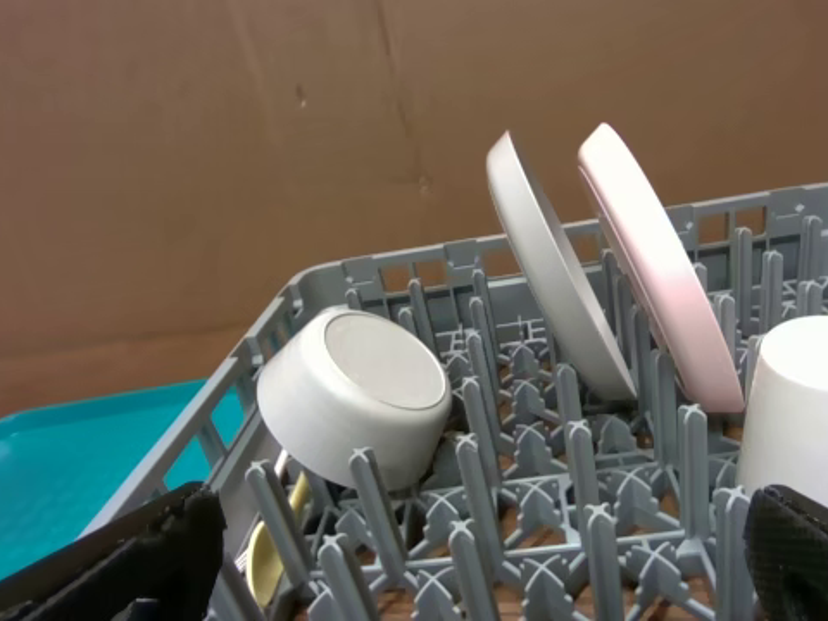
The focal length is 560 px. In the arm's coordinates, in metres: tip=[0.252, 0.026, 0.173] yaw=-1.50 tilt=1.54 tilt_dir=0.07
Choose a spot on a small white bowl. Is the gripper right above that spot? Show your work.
Small white bowl: at (352, 385)
Going straight down, the gripper lands: below the image
Gap right in the image: about -0.085 m
Gap up in the image: about 0.177 m
Image right, in the arm's axes = (cos(yaw), sin(yaw)) = (cos(-1.50), sin(-1.50)) = (0.071, -0.997)
Image up, in the arm's axes = (-sin(yaw), cos(yaw)) = (0.997, 0.071)
Move = gap right * image right + gap up * image up = -0.085 * (0.071, -0.997) + 0.177 * (0.997, 0.071) = (0.170, 0.097) m
Target = tip + move = (0.252, 0.026) + (0.170, 0.097) = (0.422, 0.123) m
Length of the move = sqrt(0.170^2 + 0.097^2) = 0.196 m
Lined up (within 0.02 m)? 0.196 >= 0.02, so no
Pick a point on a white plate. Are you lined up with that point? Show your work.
White plate: at (563, 292)
Going straight down, the gripper lands: below the image
Gap right in the image: about 0.031 m
Gap up in the image: about 0.179 m
Image right, in the arm's axes = (cos(yaw), sin(yaw)) = (cos(-1.50), sin(-1.50)) = (0.071, -0.997)
Image up, in the arm's axes = (-sin(yaw), cos(yaw)) = (0.997, 0.071)
Move = gap right * image right + gap up * image up = 0.031 * (0.071, -0.997) + 0.179 * (0.997, 0.071) = (0.181, -0.018) m
Target = tip + move = (0.252, 0.026) + (0.181, -0.018) = (0.433, 0.008) m
Length of the move = sqrt(0.181^2 + (-0.018)^2) = 0.182 m
Lined up (within 0.02 m)? 0.182 >= 0.02, so no
